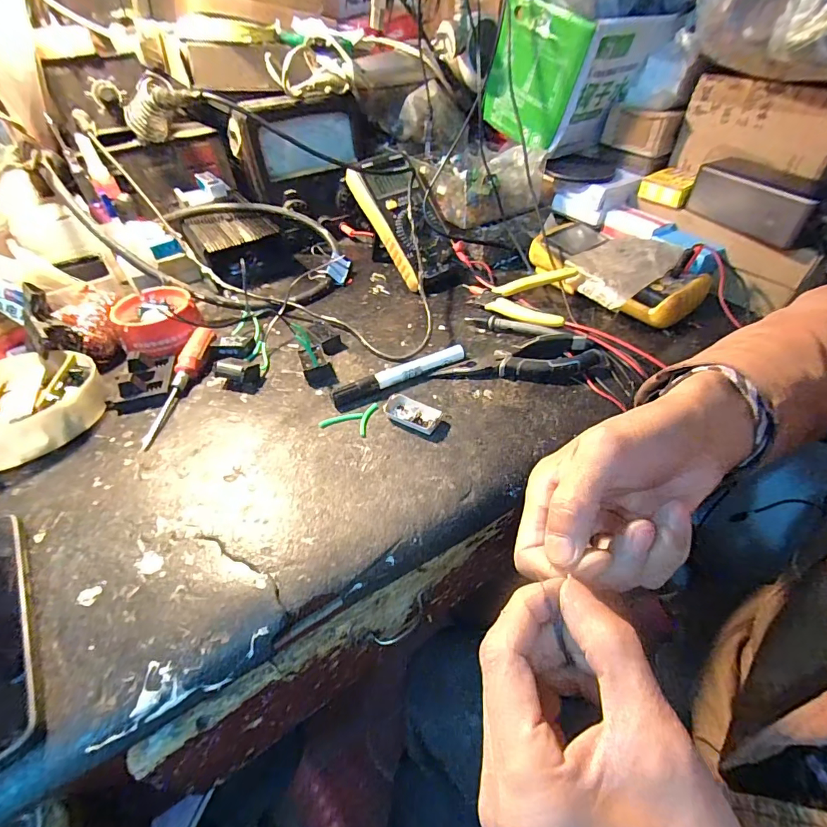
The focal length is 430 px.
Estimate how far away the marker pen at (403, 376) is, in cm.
41.3
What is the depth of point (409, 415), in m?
0.373
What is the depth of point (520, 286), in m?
0.479
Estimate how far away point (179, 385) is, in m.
0.401
